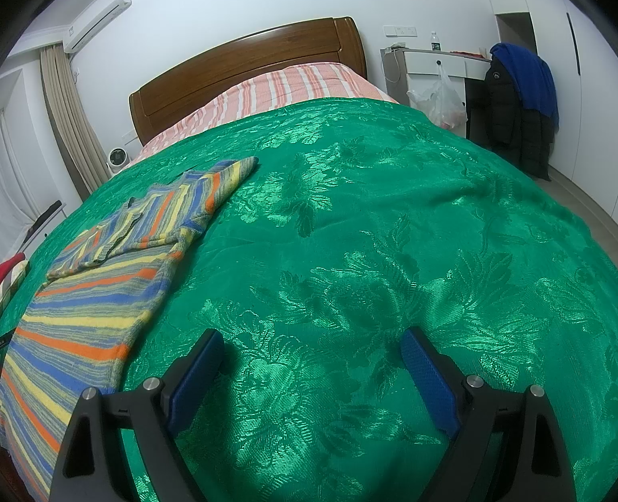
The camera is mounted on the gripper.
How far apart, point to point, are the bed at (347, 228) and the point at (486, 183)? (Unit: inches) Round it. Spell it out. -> five inches
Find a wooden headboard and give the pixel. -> (243, 64)
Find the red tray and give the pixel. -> not visible
